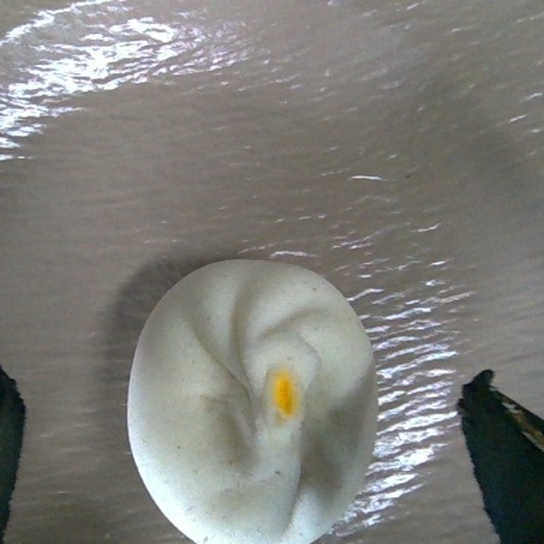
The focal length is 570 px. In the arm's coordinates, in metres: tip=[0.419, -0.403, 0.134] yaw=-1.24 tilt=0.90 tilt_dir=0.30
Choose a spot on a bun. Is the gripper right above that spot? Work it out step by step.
Bun: at (253, 409)
Going straight down, the gripper lands at: (237, 401)
Error right in the image ≈ 0.002 m
Error up in the image ≈ -0.002 m
Image right, in the arm's axes = (cos(yaw), sin(yaw)) = (cos(-1.24), sin(-1.24)) = (0.325, -0.946)
Image up, in the arm's axes = (-sin(yaw), cos(yaw)) = (0.946, 0.325)
Move = error right × image right + error up × image up = 0.002 × (0.325, -0.946) + (-0.002) × (0.946, 0.325) = (-0.001, -0.003) m
New position = tip + move = (0.419, -0.403) + (-0.001, -0.003) = (0.418, -0.406) m
Length of the move = √((-0.001)² + (-0.003)²) = 0.003 m
Lined up (within 0.02 m)? 0.003 < 0.02, so yes
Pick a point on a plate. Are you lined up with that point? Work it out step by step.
Plate: at (163, 147)
Going straight down, the gripper lands at: (237, 401)
Error right in the image ≈ -0.015 m
Error up in the image ≈ 0.057 m
Image right, in the arm's axes = (cos(yaw), sin(yaw)) = (cos(-1.24), sin(-1.24)) = (0.325, -0.946)
Image up, in the arm's axes = (-sin(yaw), cos(yaw)) = (0.946, 0.325)
Move = error right × image right + error up × image up = -0.015 × (0.325, -0.946) + 0.057 × (0.946, 0.325) = (0.049, 0.033) m
New position = tip + move = (0.419, -0.403) + (0.049, 0.033) = (0.468, -0.370) m
Length of the move = √(0.049² + 0.033²) = 0.059 m
Lined up (within 0.02 m)? 0.059 ≥ 0.02, so no
